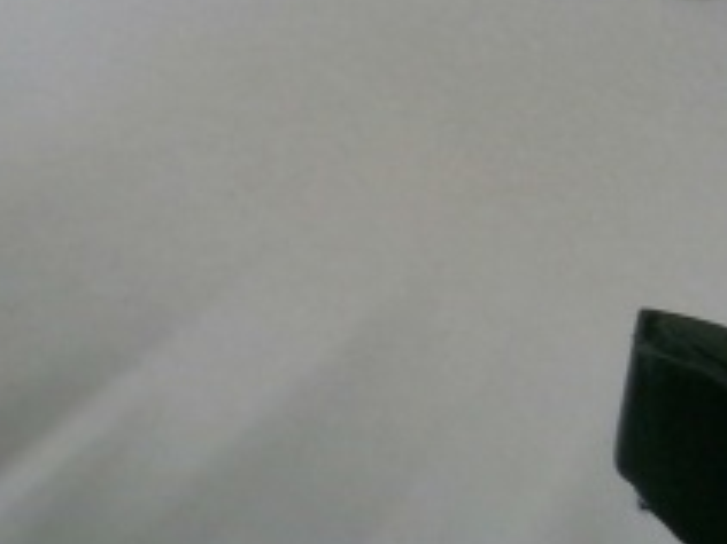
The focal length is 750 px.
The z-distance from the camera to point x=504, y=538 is 5 inches.
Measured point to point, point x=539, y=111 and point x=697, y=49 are 3 inches apart.
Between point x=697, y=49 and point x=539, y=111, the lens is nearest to point x=539, y=111.
